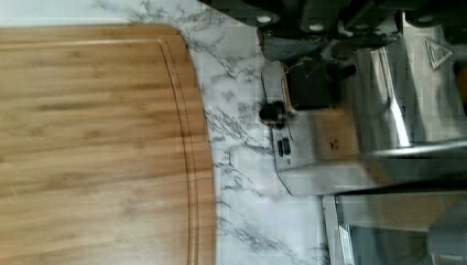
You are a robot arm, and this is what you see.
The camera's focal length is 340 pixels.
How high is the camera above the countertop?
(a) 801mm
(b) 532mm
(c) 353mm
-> (c) 353mm
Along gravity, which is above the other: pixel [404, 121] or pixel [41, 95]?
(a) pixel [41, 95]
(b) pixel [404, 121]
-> (b) pixel [404, 121]
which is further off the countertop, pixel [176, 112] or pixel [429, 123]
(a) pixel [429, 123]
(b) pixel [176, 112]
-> (a) pixel [429, 123]
